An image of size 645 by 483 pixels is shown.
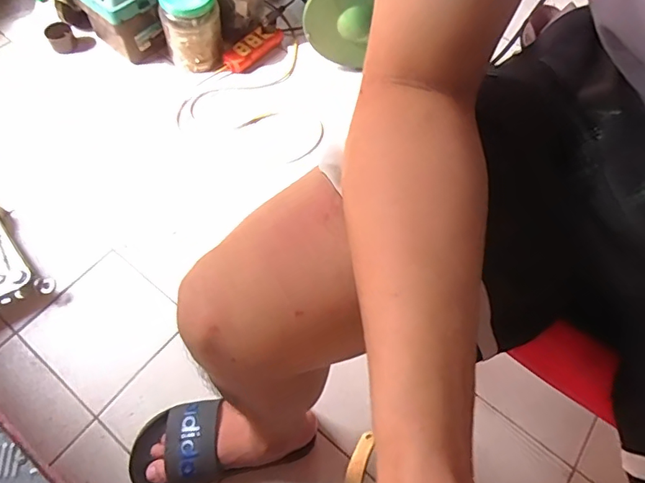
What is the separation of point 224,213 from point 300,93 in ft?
1.077

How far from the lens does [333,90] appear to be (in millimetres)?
1040

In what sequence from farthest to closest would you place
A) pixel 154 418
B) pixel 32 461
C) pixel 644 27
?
pixel 154 418
pixel 32 461
pixel 644 27

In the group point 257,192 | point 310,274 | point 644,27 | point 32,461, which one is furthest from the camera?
point 257,192

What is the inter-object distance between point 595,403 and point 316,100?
76.4cm

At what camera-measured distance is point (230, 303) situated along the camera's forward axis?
11.44 inches

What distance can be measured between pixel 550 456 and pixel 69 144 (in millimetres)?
1002

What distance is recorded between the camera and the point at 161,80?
0.992 m

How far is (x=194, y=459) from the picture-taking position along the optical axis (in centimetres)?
66.1

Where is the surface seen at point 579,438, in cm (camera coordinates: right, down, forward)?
(38.6, 29.4, 77.9)

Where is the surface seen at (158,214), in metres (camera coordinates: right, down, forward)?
(-0.305, -0.051, 0.881)

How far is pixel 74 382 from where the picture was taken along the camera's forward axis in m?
0.732

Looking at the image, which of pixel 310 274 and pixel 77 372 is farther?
pixel 77 372

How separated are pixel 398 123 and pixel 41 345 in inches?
28.00

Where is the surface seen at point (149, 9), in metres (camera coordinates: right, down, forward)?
(-0.346, -0.465, 0.911)

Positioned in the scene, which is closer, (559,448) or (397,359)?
(397,359)

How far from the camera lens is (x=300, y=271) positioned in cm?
29.5

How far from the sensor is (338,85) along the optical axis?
3.422 feet

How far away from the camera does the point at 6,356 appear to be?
733 millimetres

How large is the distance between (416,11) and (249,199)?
69.0 cm

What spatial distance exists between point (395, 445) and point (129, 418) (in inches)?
24.69

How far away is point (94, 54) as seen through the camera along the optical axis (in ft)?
3.334

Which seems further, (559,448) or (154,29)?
(154,29)
